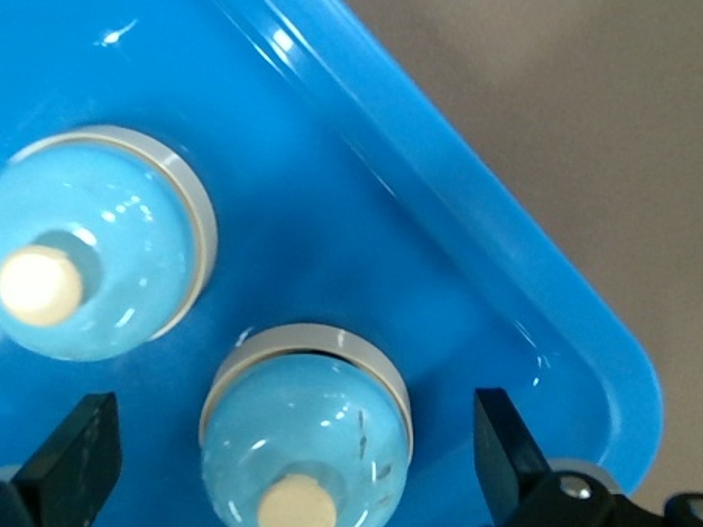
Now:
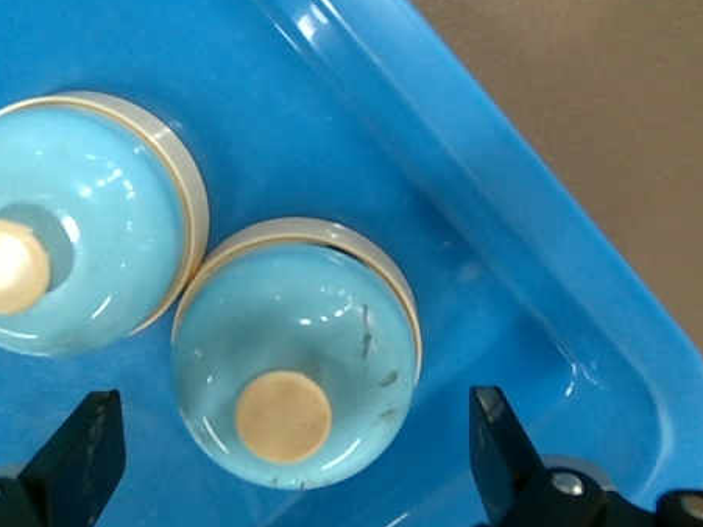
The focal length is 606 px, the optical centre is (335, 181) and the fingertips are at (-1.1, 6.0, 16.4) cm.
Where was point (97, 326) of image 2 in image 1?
[121, 335]
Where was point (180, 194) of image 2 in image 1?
[189, 212]
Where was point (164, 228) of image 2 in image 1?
[177, 247]
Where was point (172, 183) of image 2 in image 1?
[182, 204]
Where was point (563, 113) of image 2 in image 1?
[526, 134]
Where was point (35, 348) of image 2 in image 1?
[65, 354]
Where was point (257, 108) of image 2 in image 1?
[253, 131]
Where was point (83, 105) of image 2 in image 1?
[103, 140]
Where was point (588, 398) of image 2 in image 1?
[552, 385]
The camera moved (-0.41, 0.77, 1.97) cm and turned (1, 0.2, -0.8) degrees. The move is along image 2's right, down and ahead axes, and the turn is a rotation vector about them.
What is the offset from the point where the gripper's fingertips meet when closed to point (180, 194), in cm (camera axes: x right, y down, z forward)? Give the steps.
Same point in image 1: (189, 212)
Lens distortion: small
Without the rotation = (189, 212) rotated by (-1, -0.2, 0.8) degrees = (186, 221)
Parallax in y = 221 - 194 = 27 px
Pixels from centre = 221 - 181 = 40 px
Depth = (focal length · move down - pixels from centre · move ahead) / parallax = (606 · 0.77 - 40 · 1.97) / 27 = (466.62 - 78.8) / 27 = 387.82 / 27 = 14.4 cm
Right of the camera = (x - centre x) · depth / focal length = (180 - 335) · 14.4 / 606 = -3.7 cm
Down from the camera = (y - centre y) · depth / focal length = (194 - 181) · 14.4 / 606 = 0.3 cm
Offset = (right, down, depth) - fingertips = (-3.7, 0.3, 14.4) - (-1.1, 6.0, 16.4) = (-2.6, -5.7, -2.0) cm
Between the fingers? no
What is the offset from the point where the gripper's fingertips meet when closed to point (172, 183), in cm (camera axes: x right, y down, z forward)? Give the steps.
Same point in image 1: (182, 204)
Lens distortion: small
Without the rotation = (182, 204) rotated by (-1, -0.2, 0.8) degrees = (179, 212)
Parallax in y = 212 - 183 = 29 px
Pixels from centre = 212 - 181 = 31 px
Depth = (focal length · move down - pixels from centre · move ahead) / parallax = (606 · 0.77 - 31 · 1.97) / 29 = (466.62 - 61.07) / 29 = 405.55 / 29 = 14.0 cm
Right of the camera = (x - centre x) · depth / focal length = (172 - 335) · 14.0 / 606 = -3.8 cm
Down from the camera = (y - centre y) · depth / focal length = (183 - 181) · 14.0 / 606 = 0.0 cm
Offset = (right, down, depth) - fingertips = (-3.8, 0.0, 14.0) - (-1.1, 6.0, 16.4) = (-2.7, -6.0, -2.4) cm
Between the fingers? no
